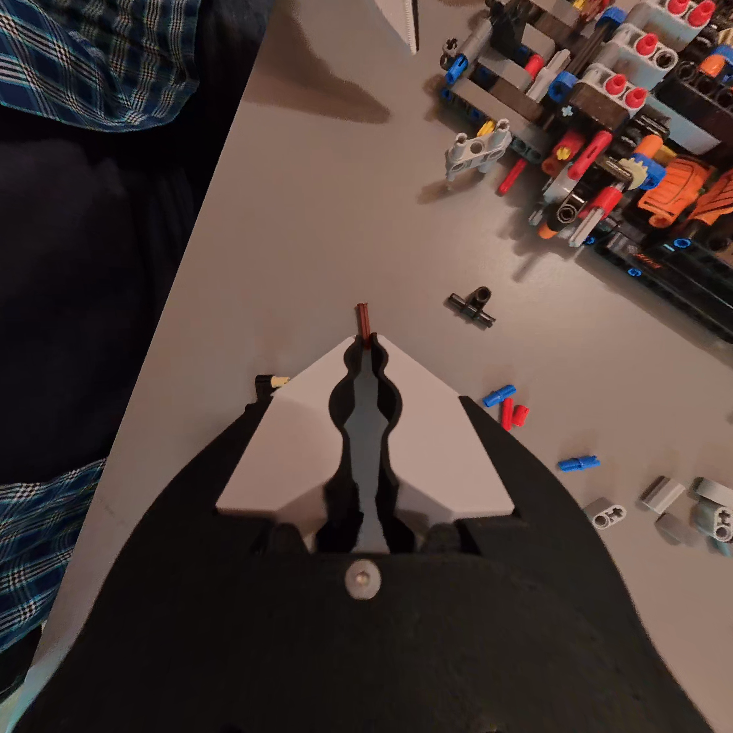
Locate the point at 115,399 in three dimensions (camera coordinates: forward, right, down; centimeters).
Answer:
(17.9, -14.6, 1.9)

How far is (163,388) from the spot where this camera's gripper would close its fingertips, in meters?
0.12

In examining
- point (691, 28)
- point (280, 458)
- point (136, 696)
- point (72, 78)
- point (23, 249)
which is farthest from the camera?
point (72, 78)

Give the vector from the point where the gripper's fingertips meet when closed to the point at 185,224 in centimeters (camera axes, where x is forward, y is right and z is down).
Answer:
(3.9, -11.3, -7.4)

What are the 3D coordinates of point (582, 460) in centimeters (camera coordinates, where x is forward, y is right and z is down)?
(14.3, 10.0, 4.4)

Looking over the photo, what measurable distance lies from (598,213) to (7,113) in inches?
10.02

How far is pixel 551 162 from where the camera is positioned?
0.436ft

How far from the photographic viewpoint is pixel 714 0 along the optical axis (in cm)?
10.2

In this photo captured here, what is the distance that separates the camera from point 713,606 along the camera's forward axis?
14.4 centimetres

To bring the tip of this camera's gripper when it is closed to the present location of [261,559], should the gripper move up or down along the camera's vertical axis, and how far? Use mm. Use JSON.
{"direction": "down", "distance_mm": 47}

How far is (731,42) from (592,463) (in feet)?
0.54

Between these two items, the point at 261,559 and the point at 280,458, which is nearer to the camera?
the point at 261,559

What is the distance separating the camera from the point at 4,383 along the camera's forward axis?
0.470ft

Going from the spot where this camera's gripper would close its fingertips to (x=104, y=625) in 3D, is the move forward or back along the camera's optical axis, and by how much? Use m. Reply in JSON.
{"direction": "back", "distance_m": 0.105}

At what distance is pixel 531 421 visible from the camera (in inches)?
5.88

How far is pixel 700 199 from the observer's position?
117 mm

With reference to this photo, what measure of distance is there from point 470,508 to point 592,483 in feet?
0.40

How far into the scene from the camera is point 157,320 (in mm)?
177

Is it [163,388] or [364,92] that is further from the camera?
[163,388]

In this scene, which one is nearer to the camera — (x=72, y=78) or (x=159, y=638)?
(x=159, y=638)

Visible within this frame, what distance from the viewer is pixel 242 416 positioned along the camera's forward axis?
0.283 ft

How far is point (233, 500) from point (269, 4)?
15.16 inches

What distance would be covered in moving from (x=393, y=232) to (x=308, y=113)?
7.3 centimetres

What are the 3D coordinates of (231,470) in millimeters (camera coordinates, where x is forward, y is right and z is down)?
(71, -31, 24)

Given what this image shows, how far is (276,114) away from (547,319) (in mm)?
168

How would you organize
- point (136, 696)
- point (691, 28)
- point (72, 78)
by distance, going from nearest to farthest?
point (136, 696) < point (691, 28) < point (72, 78)

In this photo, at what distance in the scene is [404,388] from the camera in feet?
0.32
